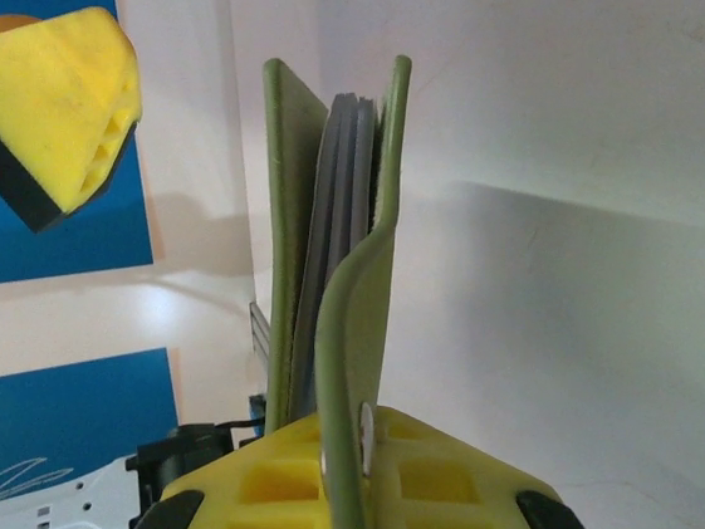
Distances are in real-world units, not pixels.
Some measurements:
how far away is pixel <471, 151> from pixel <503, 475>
13 cm
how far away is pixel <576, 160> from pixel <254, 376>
69 cm
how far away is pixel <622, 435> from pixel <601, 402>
1 cm
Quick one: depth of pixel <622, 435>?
13 cm
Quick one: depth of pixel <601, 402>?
13 cm
